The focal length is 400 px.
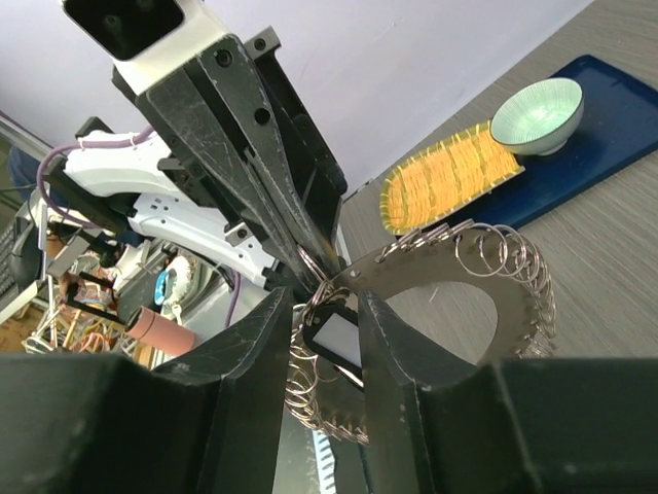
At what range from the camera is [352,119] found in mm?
749

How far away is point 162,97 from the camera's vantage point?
18.6 centimetres

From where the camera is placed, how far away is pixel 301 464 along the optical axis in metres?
0.51

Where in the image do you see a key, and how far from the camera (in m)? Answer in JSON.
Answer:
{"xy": [336, 345], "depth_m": 0.160}

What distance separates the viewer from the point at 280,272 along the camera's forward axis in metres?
0.52

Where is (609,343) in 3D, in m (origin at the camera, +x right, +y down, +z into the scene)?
(0.253, 0.088, 0.361)

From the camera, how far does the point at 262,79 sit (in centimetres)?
20.4

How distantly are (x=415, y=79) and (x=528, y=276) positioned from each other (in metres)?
0.64

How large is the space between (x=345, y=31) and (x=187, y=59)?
540mm

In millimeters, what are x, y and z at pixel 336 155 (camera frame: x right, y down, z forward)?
(12, -178, 792)

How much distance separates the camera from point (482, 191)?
51.7 centimetres

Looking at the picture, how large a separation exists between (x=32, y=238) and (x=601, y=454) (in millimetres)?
777

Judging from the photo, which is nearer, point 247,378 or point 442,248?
point 247,378

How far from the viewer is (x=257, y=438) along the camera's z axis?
0.08 metres

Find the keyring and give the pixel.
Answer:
[501, 301]

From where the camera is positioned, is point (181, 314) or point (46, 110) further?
point (181, 314)

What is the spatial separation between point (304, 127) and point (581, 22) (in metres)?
0.64

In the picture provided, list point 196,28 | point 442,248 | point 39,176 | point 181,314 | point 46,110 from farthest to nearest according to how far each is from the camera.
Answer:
point 181,314 > point 46,110 > point 39,176 > point 196,28 > point 442,248

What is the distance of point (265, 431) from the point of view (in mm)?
86
